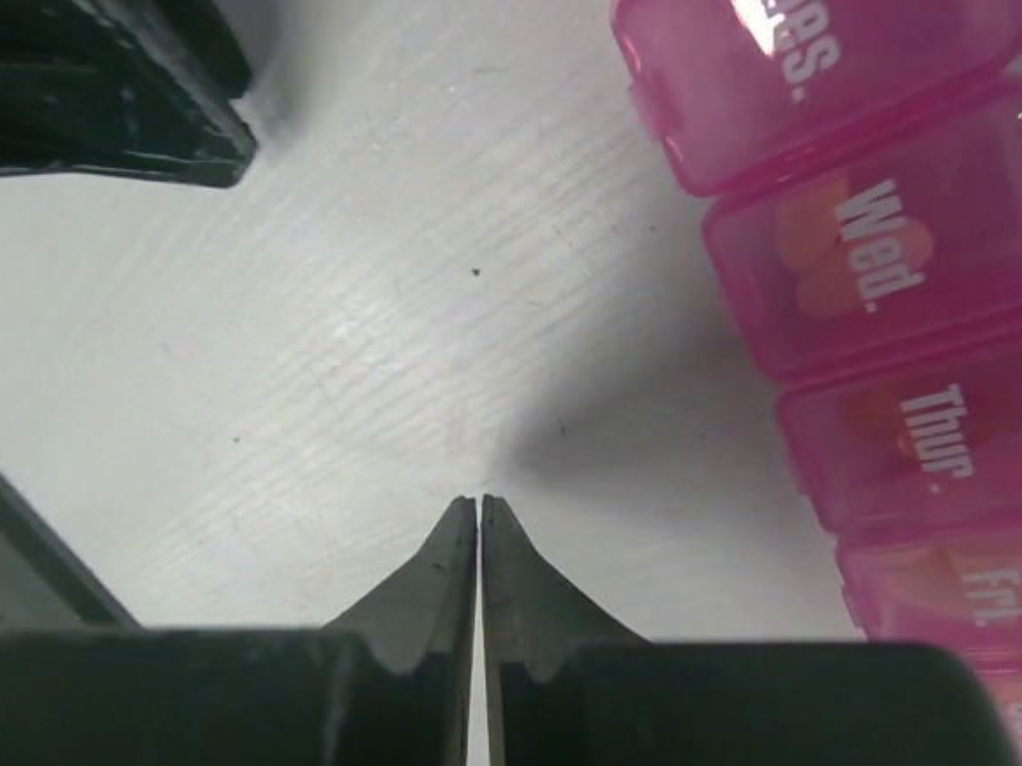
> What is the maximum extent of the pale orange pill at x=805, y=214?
11 millimeters
